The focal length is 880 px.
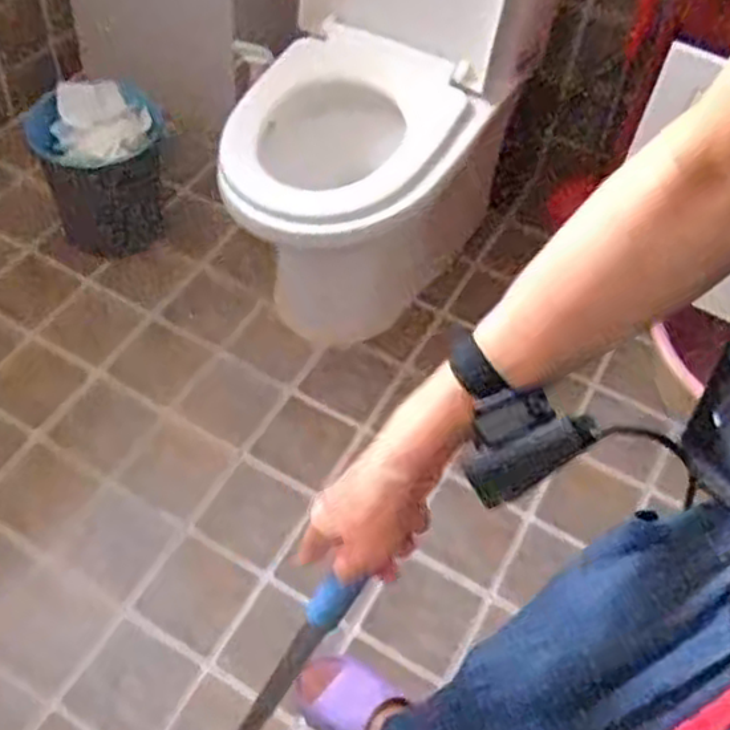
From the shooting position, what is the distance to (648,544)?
549 millimetres

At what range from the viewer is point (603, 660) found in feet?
1.817

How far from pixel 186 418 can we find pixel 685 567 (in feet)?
3.209

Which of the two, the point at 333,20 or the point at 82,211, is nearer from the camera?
the point at 333,20

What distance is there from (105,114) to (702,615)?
1265 mm

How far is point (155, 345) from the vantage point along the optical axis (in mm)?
1398

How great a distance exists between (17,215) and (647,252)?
1.506 metres

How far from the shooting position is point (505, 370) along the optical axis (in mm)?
466

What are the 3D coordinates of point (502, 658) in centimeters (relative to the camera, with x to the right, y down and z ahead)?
(10.5, 22.6, 70.4)

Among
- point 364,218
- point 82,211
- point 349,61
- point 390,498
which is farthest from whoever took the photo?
point 82,211

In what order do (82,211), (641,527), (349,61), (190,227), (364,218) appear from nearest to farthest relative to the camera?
(641,527) → (364,218) → (349,61) → (82,211) → (190,227)

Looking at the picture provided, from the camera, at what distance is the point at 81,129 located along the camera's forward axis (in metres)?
1.426

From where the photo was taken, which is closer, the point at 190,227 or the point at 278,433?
the point at 278,433

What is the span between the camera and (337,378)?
139.0 centimetres

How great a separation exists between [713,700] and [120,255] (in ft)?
4.319

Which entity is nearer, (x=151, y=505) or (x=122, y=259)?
(x=151, y=505)

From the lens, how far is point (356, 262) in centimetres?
154.7

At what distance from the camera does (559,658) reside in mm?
613

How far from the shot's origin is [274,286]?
1.538m

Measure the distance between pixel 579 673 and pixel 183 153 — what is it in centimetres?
123.2

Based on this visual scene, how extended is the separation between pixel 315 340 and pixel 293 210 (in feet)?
1.040

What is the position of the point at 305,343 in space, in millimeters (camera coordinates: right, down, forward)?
(-102, -39, 1511)

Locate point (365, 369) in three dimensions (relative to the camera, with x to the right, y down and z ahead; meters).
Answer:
(0.000, 0.006, 1.392)
